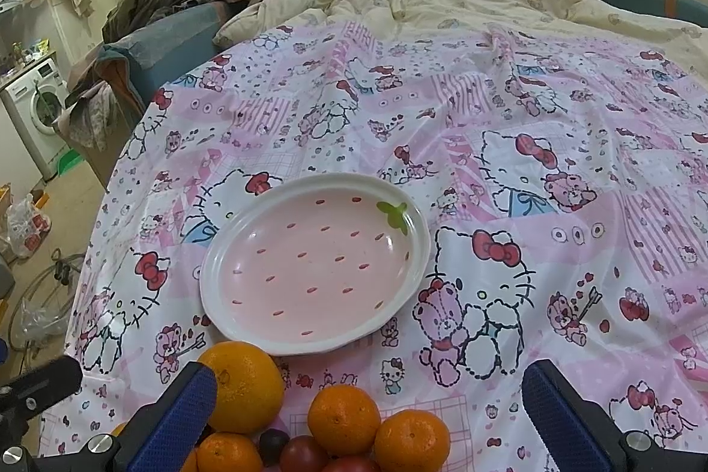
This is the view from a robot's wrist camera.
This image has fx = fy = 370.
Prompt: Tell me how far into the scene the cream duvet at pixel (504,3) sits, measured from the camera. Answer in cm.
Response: 96.6 cm

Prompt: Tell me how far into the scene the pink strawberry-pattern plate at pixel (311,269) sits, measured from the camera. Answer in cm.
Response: 32.4 cm

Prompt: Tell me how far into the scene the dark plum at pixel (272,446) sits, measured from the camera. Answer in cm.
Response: 20.6 cm

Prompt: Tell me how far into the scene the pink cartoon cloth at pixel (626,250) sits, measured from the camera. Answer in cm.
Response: 26.8 cm

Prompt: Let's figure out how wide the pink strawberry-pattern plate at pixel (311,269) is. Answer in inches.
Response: 7.8 in

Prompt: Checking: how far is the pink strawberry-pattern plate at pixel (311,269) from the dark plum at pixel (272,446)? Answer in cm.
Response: 16.0 cm

